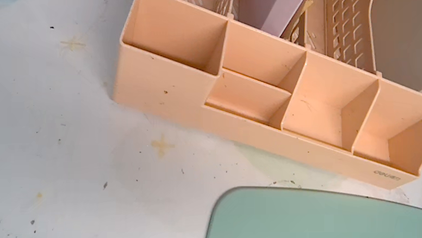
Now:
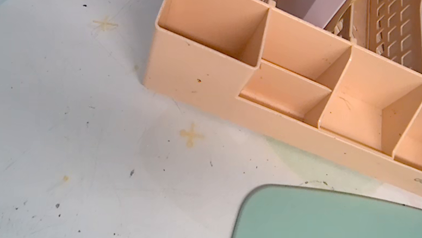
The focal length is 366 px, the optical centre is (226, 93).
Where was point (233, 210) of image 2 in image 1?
[206, 214]
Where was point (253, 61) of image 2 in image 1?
[215, 71]
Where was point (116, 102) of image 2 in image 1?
[86, 119]
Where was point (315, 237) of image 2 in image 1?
[285, 234]
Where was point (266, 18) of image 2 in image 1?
[225, 30]
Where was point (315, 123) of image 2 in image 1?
[278, 126]
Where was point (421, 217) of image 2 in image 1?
[384, 207]
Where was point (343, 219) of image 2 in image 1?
[311, 214]
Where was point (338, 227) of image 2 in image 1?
[306, 222]
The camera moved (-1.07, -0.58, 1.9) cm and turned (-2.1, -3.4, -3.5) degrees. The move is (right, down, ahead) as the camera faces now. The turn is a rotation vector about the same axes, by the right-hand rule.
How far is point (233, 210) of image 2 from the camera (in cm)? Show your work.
Match in image 1: (206, 214)
Lens distortion: small, but non-square pixels can throw off triangulation
Depth by eye: about 32.7 cm
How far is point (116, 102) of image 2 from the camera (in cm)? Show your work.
Match in image 1: (86, 119)
Lens distortion: small
Corrected for the turn = (86, 119) rotated by (2.1, 3.4, 3.5) degrees = (110, 97)
Parallax in x = 110 - 116 = -6 px, too small to triangulate
Depth by eye: about 33.6 cm
